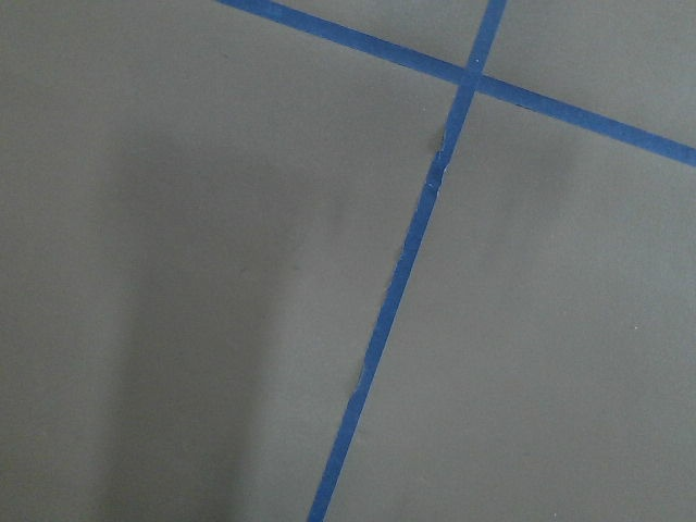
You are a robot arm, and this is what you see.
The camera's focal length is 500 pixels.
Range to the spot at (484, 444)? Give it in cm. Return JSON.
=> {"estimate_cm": 32.4}
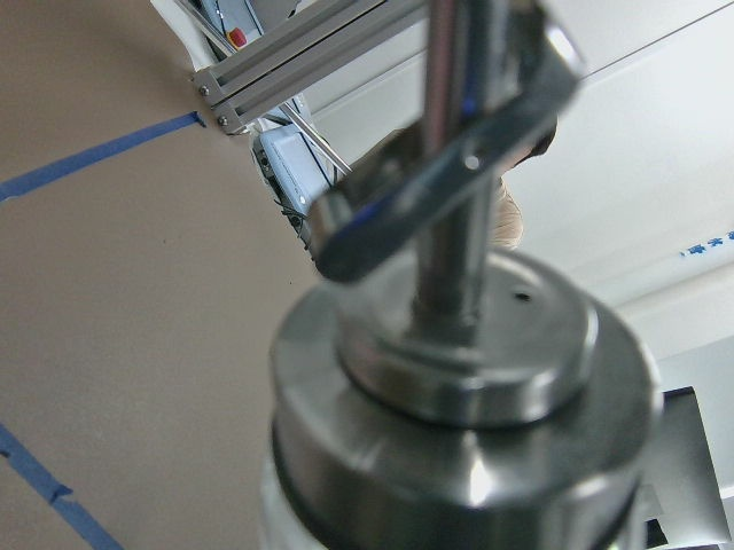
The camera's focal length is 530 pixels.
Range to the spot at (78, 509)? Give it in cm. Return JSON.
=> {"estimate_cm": 24.8}
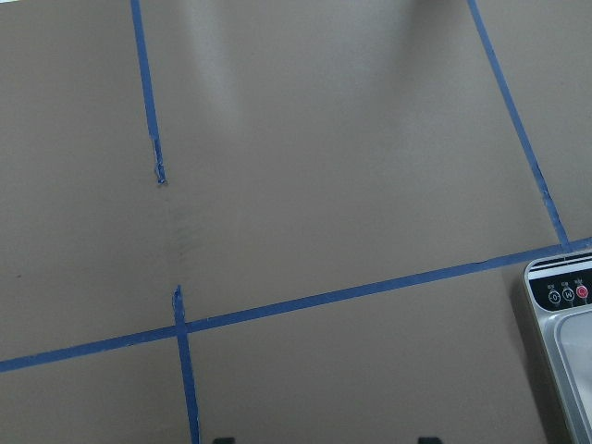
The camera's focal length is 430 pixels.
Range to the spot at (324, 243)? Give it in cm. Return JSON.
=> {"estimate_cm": 43.6}
